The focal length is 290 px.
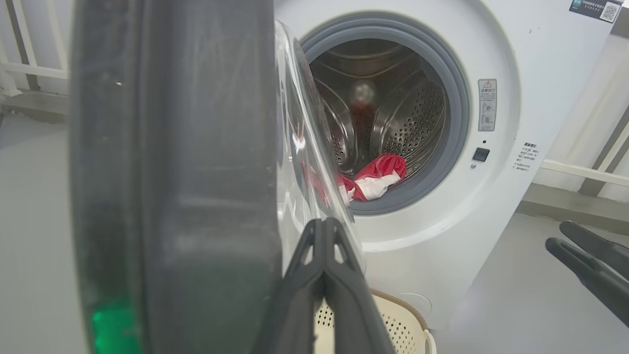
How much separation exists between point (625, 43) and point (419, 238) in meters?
1.370

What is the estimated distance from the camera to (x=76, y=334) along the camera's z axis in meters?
0.567

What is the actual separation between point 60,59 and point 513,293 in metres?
2.074

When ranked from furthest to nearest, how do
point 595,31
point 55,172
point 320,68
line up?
point 55,172 > point 320,68 > point 595,31

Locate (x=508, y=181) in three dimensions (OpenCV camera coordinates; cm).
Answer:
(33.0, 0.7, 46.4)

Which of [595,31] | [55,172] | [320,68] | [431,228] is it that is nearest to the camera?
[595,31]

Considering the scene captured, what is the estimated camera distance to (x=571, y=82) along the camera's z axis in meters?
0.383

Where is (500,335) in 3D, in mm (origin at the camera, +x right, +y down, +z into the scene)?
(472, 401, 681)

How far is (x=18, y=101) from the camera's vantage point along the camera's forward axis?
145.2 centimetres

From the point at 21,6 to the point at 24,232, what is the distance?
1126 mm

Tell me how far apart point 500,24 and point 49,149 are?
1700mm

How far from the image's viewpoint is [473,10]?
1.215ft

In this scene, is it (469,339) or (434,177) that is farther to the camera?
(469,339)

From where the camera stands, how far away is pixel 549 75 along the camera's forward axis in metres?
0.384

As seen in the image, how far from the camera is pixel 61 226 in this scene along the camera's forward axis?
84.3cm

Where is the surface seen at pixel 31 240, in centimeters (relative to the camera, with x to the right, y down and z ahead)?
(-79.9, 17.9, 77.8)

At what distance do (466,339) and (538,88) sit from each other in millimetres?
591

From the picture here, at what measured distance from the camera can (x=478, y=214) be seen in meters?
0.500

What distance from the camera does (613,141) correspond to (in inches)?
48.68

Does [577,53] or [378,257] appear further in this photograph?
[378,257]

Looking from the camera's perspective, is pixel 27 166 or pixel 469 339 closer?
pixel 469 339

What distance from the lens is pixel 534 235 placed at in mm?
1100

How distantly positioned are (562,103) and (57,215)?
1.295 metres
